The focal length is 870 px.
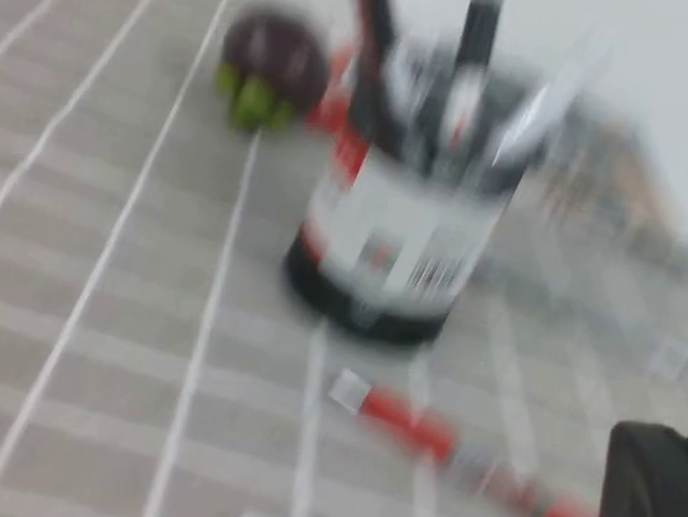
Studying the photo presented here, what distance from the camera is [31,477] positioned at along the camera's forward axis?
268 millimetres

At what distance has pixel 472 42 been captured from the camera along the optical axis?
15.30 inches

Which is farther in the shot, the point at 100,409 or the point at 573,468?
the point at 573,468

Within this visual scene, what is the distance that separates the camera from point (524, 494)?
0.352 metres

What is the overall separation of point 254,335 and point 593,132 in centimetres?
43.8

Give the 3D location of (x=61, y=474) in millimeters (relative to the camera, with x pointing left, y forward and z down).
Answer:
(89, 274, 68)

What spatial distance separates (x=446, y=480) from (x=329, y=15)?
477mm

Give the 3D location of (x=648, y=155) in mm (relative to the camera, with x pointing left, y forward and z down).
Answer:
(-245, 715, -83)

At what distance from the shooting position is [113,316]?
34.3 centimetres

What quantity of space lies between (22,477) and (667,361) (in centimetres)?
35.8

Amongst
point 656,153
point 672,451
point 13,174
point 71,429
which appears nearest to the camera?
point 672,451

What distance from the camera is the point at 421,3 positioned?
0.743 m

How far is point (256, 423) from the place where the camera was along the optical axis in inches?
12.82

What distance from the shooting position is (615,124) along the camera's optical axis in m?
0.748

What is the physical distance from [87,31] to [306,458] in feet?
1.123

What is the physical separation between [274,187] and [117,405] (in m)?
0.200

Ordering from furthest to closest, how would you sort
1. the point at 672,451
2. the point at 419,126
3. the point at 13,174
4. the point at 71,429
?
the point at 13,174
the point at 419,126
the point at 71,429
the point at 672,451

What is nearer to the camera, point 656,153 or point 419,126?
point 419,126

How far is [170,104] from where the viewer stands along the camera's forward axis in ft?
1.675

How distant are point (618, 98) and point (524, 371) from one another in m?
0.429

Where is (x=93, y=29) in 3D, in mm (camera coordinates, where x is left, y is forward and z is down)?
(155, 552, -141)

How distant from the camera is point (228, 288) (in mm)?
388

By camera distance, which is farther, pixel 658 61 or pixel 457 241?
pixel 658 61
